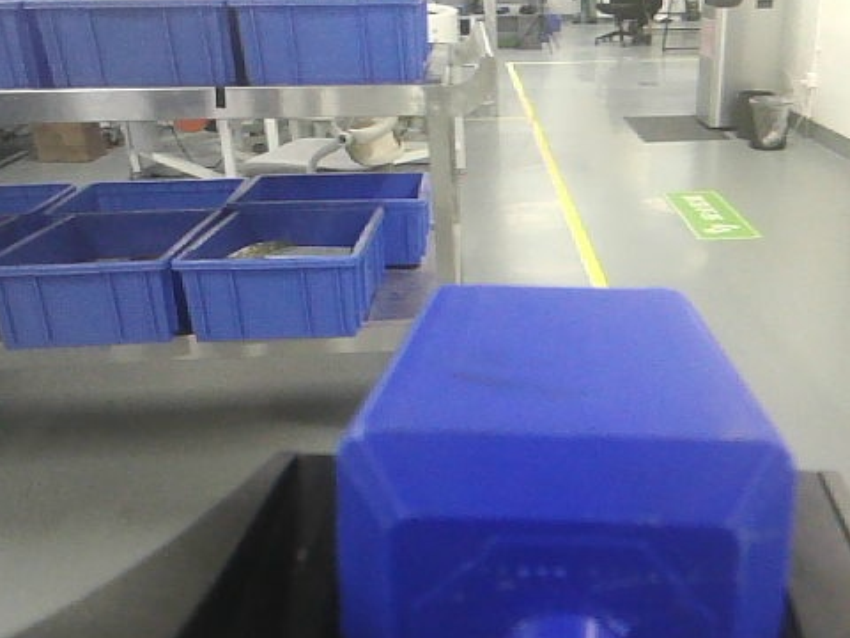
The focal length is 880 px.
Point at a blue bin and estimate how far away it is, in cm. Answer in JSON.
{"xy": [259, 296], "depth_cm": 167.1}
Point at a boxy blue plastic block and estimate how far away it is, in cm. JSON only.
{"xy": [565, 482], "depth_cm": 7.6}
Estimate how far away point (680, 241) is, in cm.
379.4
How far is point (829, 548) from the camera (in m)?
0.09
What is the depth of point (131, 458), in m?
2.09
